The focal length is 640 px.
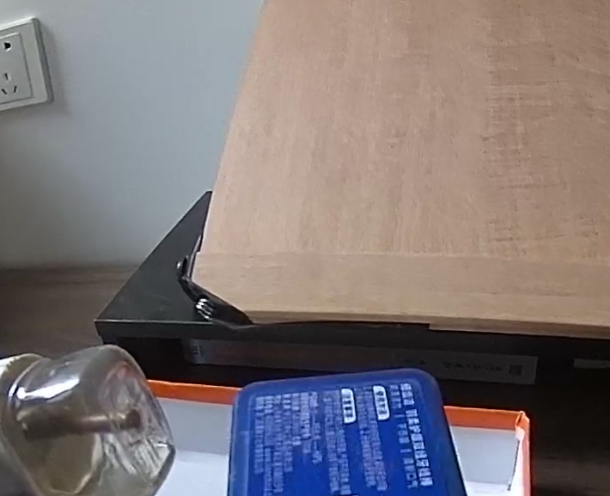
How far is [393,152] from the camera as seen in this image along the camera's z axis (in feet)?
1.185

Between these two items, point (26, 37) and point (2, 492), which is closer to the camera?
point (2, 492)

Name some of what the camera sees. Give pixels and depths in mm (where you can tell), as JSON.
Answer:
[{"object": "tray", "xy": [509, 483]}, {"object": "tilted wooden board", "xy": [522, 156], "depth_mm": 343}]

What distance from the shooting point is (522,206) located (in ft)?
1.076

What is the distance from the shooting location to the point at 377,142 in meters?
0.367

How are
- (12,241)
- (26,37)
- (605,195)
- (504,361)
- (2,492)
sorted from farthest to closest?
(12,241)
(26,37)
(504,361)
(605,195)
(2,492)

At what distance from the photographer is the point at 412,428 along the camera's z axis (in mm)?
140

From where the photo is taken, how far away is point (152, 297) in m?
0.369

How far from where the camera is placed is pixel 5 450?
16.7 centimetres

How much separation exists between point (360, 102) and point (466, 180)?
0.280 feet

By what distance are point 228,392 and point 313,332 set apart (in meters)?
0.056

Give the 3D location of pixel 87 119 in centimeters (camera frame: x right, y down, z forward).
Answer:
(-19.3, -12.1, 54.7)

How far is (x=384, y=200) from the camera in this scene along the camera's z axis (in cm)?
34.7

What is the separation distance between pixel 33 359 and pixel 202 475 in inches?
6.89

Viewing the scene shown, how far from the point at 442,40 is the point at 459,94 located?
5.0 cm

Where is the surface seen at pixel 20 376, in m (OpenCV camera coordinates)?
(-0.087, 0.035, 0.178)

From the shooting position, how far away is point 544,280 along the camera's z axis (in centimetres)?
29.1

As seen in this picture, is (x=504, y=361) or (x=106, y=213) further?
(x=106, y=213)
